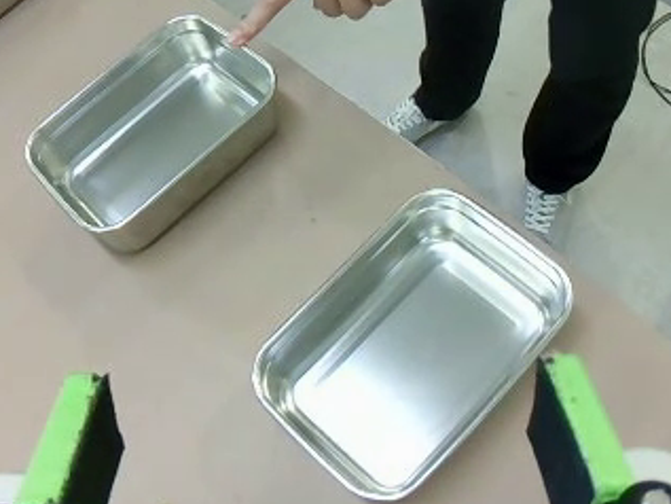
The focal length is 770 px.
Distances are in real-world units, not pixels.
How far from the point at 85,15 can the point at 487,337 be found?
48.2 centimetres

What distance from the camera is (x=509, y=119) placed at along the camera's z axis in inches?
63.43

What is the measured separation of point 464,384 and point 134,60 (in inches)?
14.08

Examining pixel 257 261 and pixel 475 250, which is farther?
pixel 257 261

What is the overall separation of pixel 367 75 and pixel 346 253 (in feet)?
4.172

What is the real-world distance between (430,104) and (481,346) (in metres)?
1.094

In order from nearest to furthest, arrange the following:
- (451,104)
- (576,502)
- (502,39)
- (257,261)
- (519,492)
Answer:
(576,502), (519,492), (257,261), (451,104), (502,39)

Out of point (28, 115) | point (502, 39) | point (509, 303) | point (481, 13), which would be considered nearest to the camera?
point (509, 303)

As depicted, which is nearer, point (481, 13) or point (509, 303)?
point (509, 303)

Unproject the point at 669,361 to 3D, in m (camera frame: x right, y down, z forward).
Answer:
(0.227, 0.077, 0.486)

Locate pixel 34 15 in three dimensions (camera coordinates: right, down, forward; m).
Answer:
(-0.301, -0.233, 0.701)

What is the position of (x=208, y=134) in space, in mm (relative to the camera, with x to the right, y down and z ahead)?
(-102, -94, 606)

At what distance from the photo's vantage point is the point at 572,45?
3.342 feet

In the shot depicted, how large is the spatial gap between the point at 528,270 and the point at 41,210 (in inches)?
15.12

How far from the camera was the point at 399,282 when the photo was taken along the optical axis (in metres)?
0.521

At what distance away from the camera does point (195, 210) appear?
57.7 centimetres

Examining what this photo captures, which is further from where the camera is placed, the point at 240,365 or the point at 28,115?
the point at 28,115

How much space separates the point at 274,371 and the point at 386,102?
1.303 metres

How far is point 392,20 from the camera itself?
1.807 m

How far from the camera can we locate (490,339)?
506 millimetres

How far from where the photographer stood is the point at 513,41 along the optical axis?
1.704m

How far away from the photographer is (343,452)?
19.03 inches

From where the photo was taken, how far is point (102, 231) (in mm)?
518
